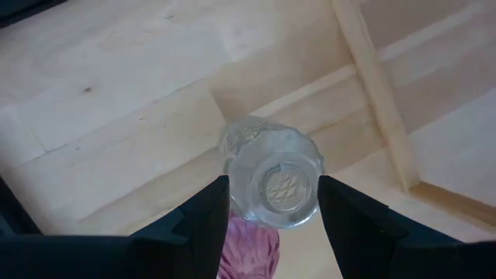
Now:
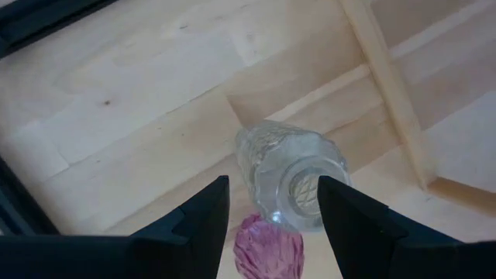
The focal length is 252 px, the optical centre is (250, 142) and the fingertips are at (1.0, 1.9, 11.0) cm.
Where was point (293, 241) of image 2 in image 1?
[268, 238]
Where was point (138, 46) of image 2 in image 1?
[123, 34]
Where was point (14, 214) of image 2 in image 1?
out of view
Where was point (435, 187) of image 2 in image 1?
[417, 192]
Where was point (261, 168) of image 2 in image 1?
[235, 162]
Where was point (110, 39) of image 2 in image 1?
[94, 26]
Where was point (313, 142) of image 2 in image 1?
[289, 139]
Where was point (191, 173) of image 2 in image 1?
[173, 165]
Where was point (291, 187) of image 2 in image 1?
[264, 182]
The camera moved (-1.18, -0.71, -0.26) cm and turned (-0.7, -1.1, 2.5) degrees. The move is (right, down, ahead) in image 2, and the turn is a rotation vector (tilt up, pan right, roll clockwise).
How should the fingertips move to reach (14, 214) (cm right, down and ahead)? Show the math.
Match in image 1: out of view, so can't triangulate
Depth ≈ 20.2 cm
Right of the camera ≈ -19.2 cm
Down from the camera ≈ 5.9 cm
From the fingertips = (right, down, depth) - fingertips = (-19.2, 5.9, 20.2) - (1.0, 1.9, 11.0) = (-20.2, 4.0, 9.2) cm
If I closed now, would that point be between the fingertips? no
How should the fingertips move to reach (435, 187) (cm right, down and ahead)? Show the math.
Match in image 1: (417, 192)
Lens distortion: small
With the camera's turn undone = (417, 192) rotated by (0.7, 1.1, -2.5) degrees = (426, 182)
Disparity in x = 426 - 435 = -9 px, too small to triangulate
Depth ≈ 26.3 cm
Right of the camera ≈ 19.6 cm
Down from the camera ≈ 4.9 cm
From the fingertips = (right, down, depth) - fingertips = (19.6, 4.9, 26.3) - (1.0, 1.9, 11.0) = (18.6, 3.0, 15.3) cm
If I closed now, would that point be between the fingertips? no
